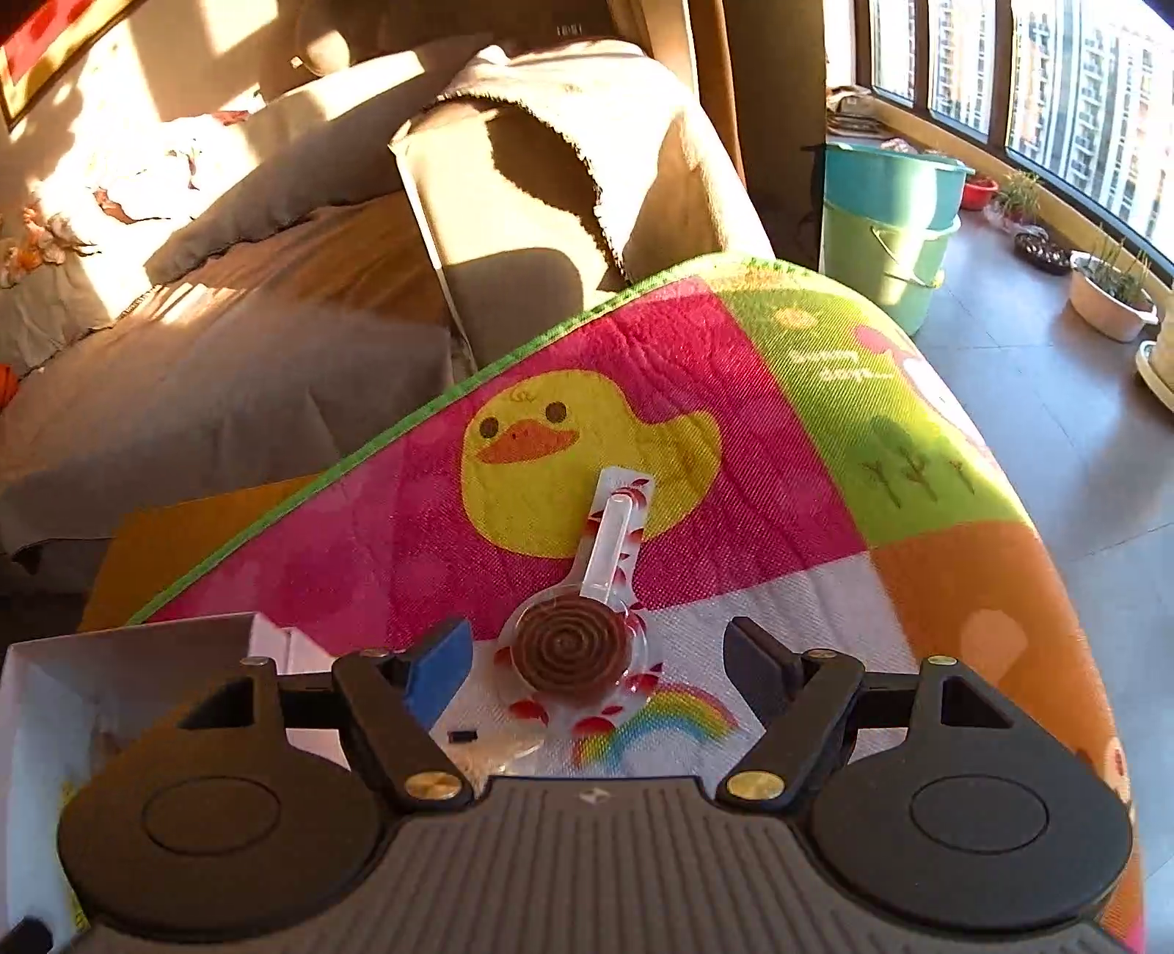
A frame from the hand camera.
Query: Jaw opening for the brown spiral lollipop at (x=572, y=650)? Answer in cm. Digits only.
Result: 4.1
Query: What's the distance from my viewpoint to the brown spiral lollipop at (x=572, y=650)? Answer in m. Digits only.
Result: 0.181
